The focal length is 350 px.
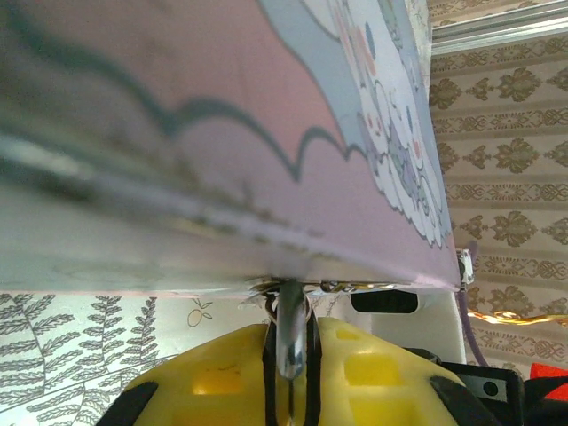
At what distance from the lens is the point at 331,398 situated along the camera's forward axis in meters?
0.06

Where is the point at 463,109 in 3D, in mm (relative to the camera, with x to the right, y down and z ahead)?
(368, -216, 714)

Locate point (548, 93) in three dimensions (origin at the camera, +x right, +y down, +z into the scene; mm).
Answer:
(490, -225, 642)

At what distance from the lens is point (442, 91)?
2.423 ft

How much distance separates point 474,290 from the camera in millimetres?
666

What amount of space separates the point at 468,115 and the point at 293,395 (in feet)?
2.55

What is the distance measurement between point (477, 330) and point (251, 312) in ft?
2.05

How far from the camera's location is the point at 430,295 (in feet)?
0.61

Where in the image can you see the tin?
(222, 133)

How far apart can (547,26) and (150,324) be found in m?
0.84

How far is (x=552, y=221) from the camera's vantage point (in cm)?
61.8

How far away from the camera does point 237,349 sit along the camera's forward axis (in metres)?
0.08

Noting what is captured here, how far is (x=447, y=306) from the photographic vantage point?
19.2cm

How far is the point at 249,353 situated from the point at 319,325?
0.77 inches

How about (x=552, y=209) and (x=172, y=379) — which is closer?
(x=172, y=379)

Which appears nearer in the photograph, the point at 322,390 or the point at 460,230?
the point at 322,390

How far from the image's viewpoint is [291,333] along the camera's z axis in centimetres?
7.2

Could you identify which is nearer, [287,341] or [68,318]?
[287,341]
